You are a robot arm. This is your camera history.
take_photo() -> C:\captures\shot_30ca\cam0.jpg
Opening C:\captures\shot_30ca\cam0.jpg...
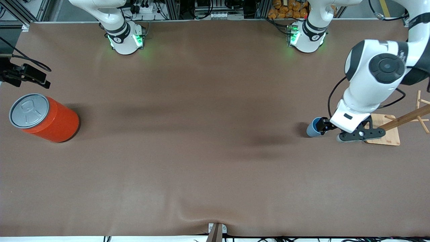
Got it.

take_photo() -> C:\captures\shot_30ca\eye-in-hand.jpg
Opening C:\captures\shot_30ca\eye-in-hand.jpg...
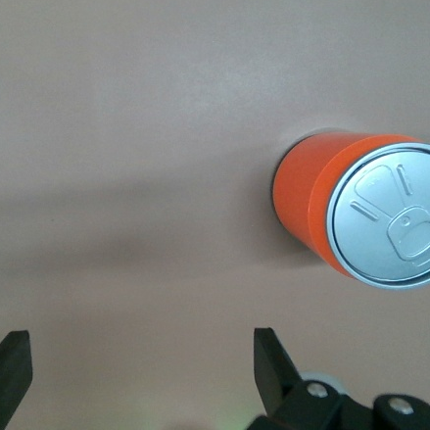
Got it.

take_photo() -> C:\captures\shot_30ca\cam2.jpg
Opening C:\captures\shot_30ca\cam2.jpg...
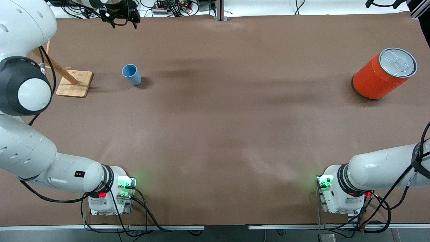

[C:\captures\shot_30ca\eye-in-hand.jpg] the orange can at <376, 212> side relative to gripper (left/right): right
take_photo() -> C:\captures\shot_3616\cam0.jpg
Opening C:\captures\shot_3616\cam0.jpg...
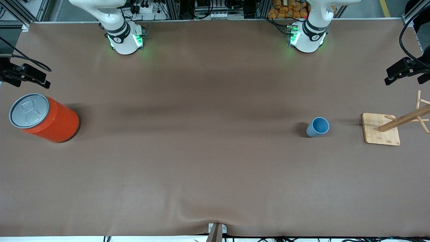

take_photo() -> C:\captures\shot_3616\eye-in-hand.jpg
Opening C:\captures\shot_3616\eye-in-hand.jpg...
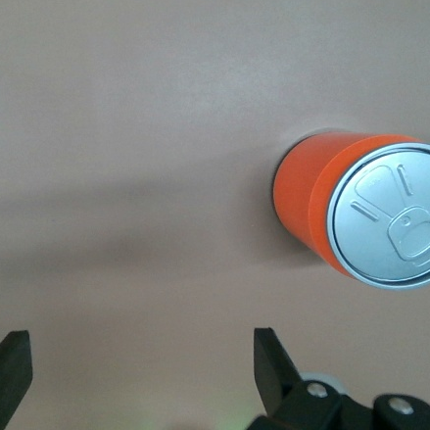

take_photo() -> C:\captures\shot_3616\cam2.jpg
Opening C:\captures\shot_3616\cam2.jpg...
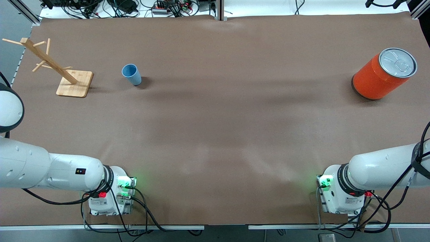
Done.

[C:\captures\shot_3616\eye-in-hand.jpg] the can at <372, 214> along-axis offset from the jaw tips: 0.25 m
